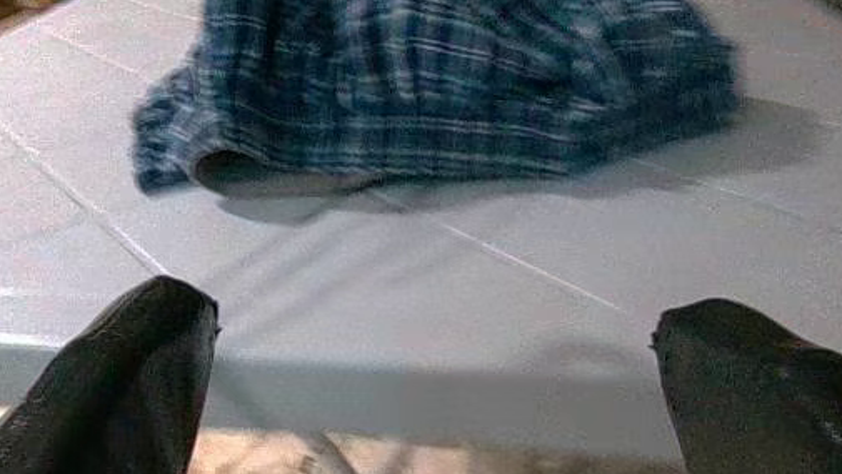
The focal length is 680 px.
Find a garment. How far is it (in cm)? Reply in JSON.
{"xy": [441, 62], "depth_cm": 29.1}
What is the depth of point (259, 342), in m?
0.230
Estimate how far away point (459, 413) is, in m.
0.208
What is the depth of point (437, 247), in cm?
26.8
